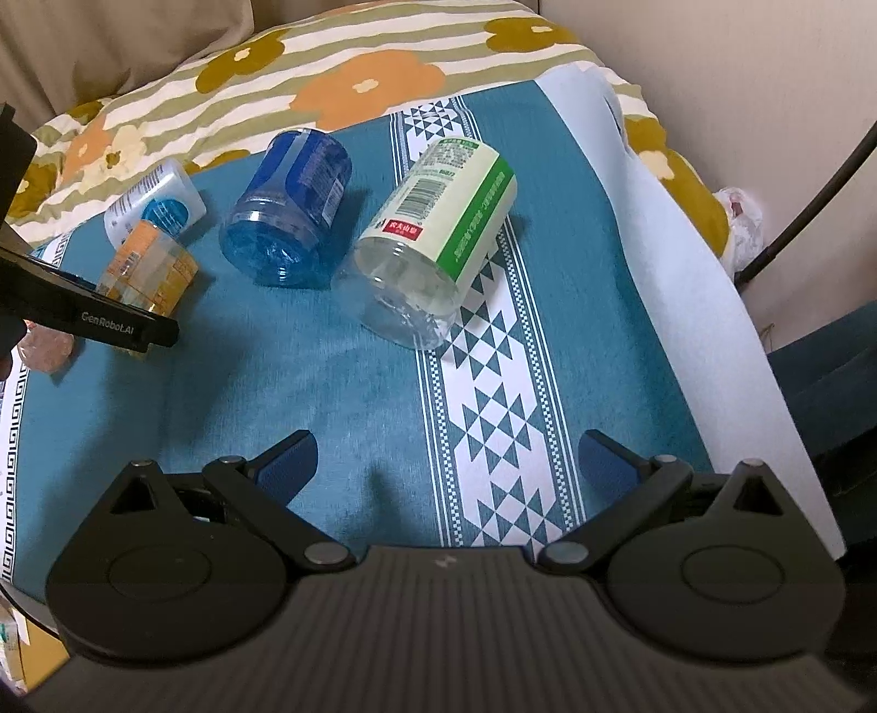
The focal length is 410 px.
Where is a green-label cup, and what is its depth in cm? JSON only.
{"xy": [438, 231], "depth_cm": 18.4}
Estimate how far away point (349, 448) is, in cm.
20.4
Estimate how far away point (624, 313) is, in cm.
22.2
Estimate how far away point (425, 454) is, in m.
0.200
